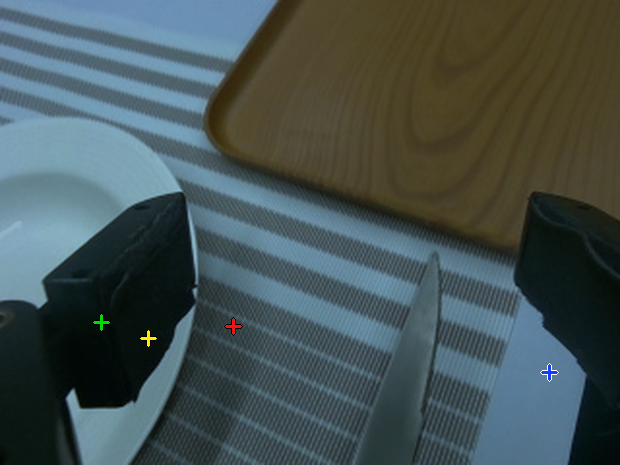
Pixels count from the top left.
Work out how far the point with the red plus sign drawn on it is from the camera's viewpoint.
~199 millimetres
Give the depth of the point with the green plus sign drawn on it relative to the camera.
~70 millimetres
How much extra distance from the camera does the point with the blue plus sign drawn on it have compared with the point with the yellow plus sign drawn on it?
~85 millimetres
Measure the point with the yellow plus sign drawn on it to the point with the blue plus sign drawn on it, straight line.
~158 millimetres
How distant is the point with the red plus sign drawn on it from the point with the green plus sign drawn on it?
~133 millimetres
